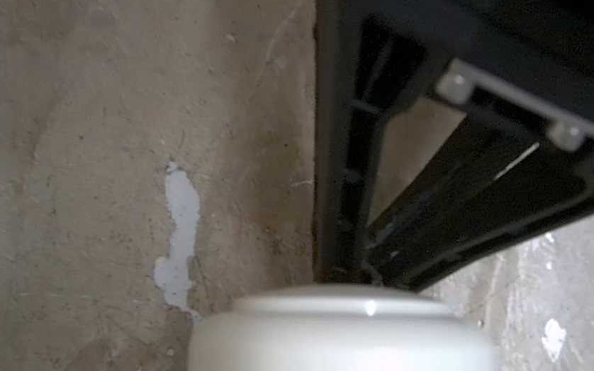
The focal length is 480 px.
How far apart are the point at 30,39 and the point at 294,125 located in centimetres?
8.8

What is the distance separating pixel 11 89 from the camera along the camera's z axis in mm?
164

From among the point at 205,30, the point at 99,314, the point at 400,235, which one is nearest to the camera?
the point at 400,235

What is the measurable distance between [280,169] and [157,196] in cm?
3.8

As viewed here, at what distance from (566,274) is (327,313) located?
4.12 inches

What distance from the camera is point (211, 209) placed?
0.149 m

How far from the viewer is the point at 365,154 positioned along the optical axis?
0.081 meters

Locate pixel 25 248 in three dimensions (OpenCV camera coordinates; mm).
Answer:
(-80, 19, 150)

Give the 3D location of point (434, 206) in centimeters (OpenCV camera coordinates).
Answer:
(3.3, 0.5, 11.1)

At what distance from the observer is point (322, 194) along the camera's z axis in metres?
0.092

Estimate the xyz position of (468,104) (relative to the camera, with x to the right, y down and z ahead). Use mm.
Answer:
(27, -11, 75)

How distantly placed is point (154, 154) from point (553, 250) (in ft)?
0.412

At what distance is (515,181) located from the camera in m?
0.095

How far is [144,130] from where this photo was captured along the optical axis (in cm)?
15.7

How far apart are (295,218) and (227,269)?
25 millimetres

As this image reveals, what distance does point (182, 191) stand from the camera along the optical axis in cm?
15.1

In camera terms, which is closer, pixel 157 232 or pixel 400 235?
pixel 400 235

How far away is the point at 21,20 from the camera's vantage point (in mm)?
170

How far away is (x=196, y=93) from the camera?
0.523 feet

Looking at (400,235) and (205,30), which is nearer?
(400,235)

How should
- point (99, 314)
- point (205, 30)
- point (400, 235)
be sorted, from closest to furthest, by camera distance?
point (400, 235) < point (99, 314) < point (205, 30)

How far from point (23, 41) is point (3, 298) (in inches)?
2.99
